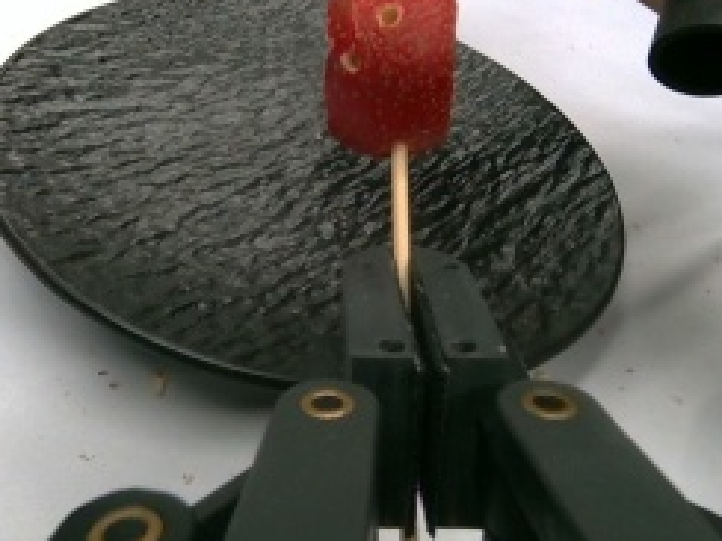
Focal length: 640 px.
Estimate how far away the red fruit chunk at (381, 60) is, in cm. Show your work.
Physical size ≈ 2.1 cm
Endpoints: (326, 60), (454, 60)
Size in the image = 454 - 326 = 128 px
Depth = focal length × physical size / size in the image = 640 × 2.1 / 128 = 10.5 cm
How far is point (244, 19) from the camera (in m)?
0.267
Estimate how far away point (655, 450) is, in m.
0.175
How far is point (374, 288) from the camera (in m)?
0.096
